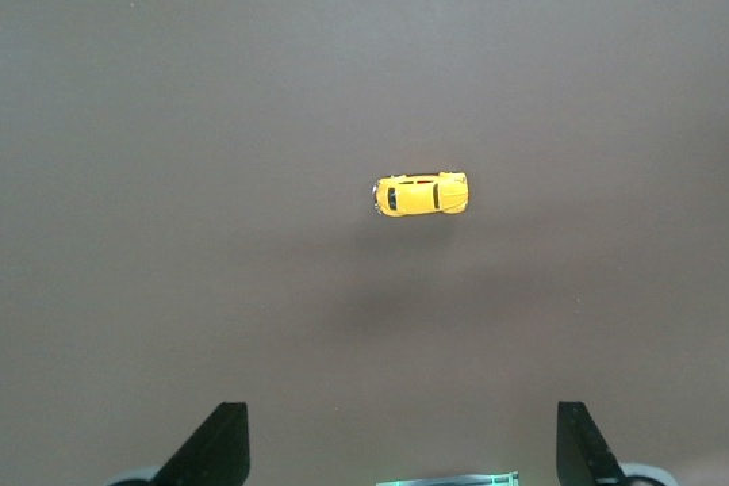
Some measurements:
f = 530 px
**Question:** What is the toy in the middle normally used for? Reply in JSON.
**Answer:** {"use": "playing or display"}

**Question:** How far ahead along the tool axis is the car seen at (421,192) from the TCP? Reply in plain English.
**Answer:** Only counting the approach direction, the car seen at (421,192) is forward of the fingertip plane by 430 mm.

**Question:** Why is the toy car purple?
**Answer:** It's yellow, not purple.

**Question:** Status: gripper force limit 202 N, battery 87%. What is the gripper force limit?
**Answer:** The gripper force limit is 202 N.

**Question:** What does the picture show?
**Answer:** A small yellow toy car sits on a plain grey-brown surface, with two dark gripper fingers and part of a teal object at the bottom edge.

